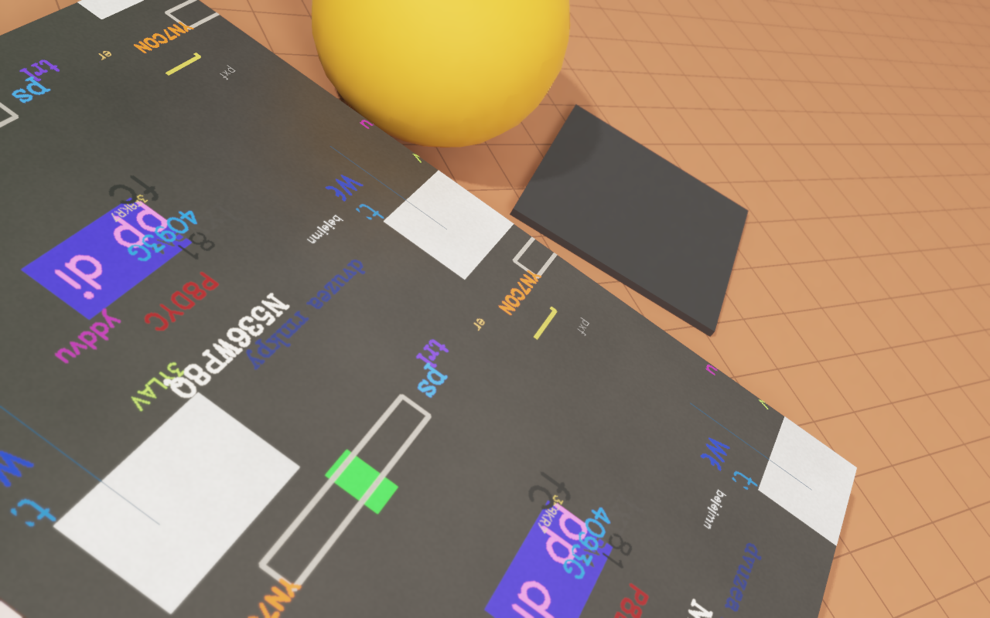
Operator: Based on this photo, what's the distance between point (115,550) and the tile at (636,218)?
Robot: Roughly 0.181 m.
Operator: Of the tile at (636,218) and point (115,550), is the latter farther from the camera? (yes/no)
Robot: No.
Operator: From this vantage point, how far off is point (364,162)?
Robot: Point (364,162) sits about 0.243 m away.
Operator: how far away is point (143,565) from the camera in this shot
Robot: Somewhere near 0.161 m.
